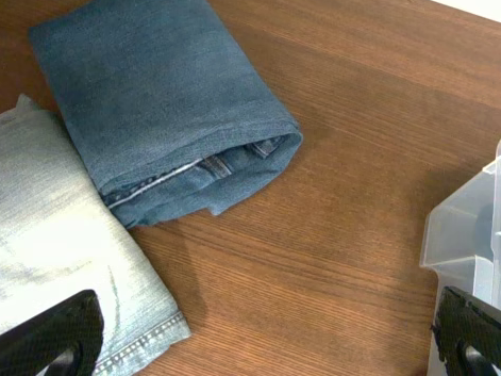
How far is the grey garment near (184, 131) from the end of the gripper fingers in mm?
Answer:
About 231 mm.
